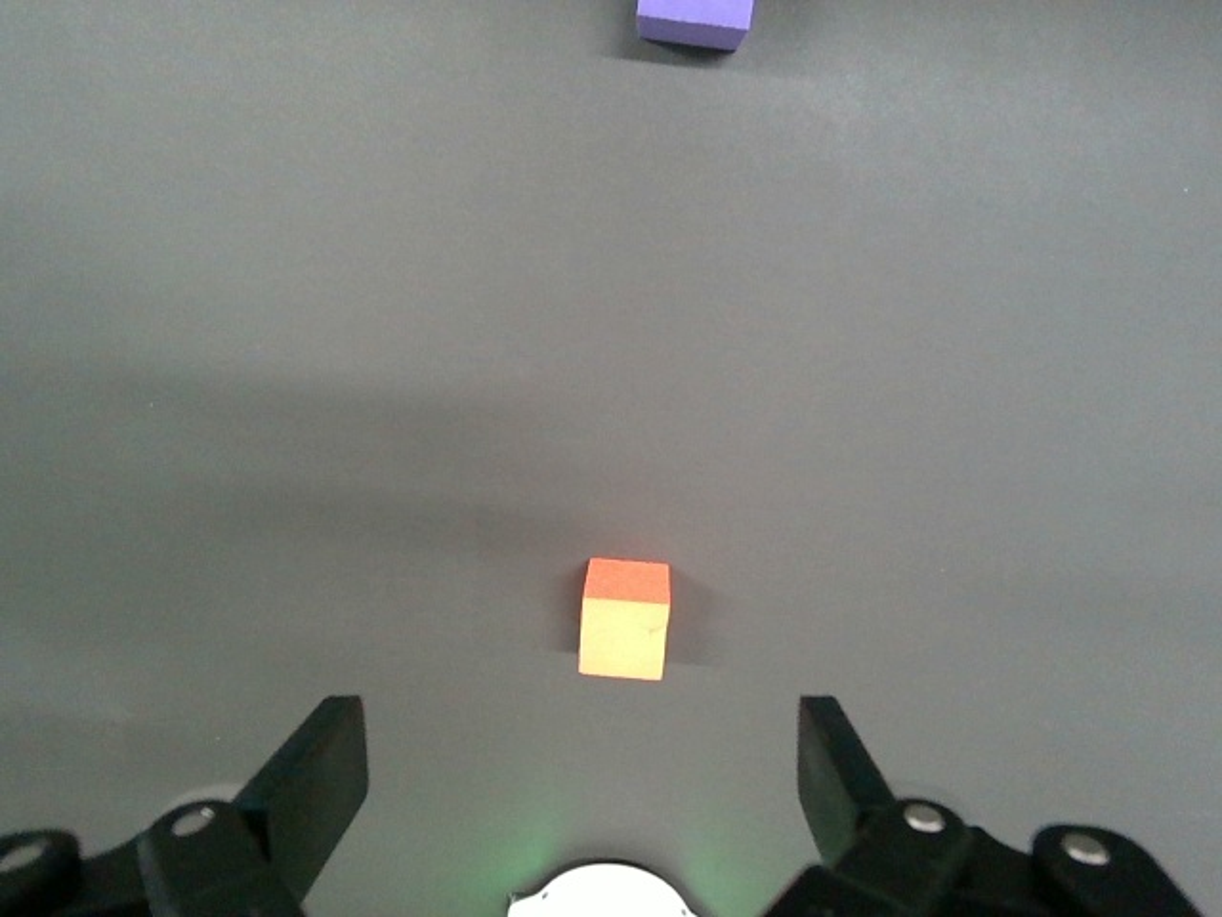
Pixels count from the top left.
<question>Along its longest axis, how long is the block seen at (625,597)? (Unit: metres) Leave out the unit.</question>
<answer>0.084</answer>
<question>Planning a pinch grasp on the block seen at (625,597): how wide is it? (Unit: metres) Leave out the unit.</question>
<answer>0.058</answer>
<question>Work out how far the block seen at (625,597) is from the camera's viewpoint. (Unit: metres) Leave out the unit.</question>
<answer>0.514</answer>
